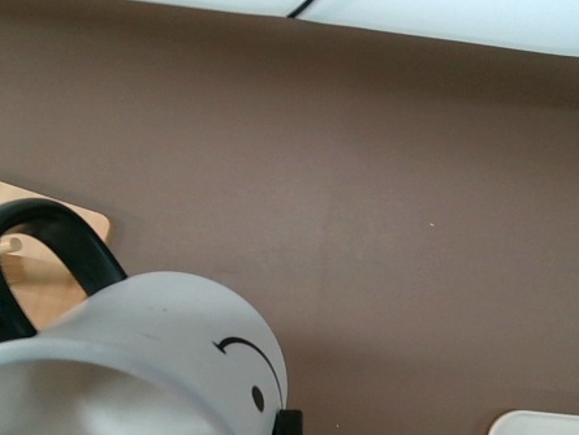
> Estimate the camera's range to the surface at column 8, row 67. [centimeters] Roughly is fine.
53 centimeters
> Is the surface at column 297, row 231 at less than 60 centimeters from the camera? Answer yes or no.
yes
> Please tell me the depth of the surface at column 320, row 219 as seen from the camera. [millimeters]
508 millimeters
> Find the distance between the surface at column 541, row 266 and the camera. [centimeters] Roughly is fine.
50 centimeters
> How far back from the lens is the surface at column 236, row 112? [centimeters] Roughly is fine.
52 centimeters
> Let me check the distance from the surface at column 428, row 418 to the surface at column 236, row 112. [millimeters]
363 millimeters
